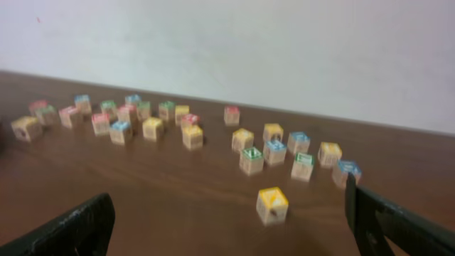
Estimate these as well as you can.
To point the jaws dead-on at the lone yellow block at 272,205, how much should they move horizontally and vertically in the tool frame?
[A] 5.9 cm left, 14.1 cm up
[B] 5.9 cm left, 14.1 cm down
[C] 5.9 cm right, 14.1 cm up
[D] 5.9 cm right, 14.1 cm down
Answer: D
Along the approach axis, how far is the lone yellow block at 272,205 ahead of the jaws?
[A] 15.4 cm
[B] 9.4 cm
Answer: A
